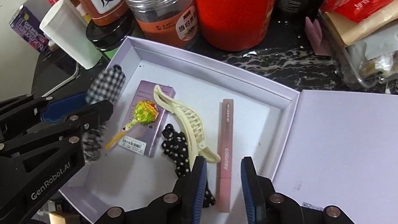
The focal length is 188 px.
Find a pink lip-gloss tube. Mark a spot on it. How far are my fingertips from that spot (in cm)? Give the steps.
Where the fingertips would meet: at (225, 163), depth: about 12.9 cm
Pink lip-gloss tube: at (224, 154), depth: about 20.3 cm
Forward = object depth - fingertip depth = 20.3 - 12.9 = 7.4 cm
Right of the fingertips: about 0.0 cm
Down from the fingertips: about 1.0 cm
Distance = sqrt(forward^2 + right^2 + down^2) = sqrt(7.4^2 + 0.0^2 + 1.0^2) = 7.5 cm
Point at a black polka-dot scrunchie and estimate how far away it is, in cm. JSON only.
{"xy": [178, 148], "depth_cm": 19.9}
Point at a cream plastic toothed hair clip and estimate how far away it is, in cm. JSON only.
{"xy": [186, 119], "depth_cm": 20.3}
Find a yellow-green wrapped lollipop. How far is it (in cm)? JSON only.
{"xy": [142, 113], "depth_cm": 19.2}
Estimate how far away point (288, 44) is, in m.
0.262
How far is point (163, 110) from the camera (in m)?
0.216
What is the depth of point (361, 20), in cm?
14.3
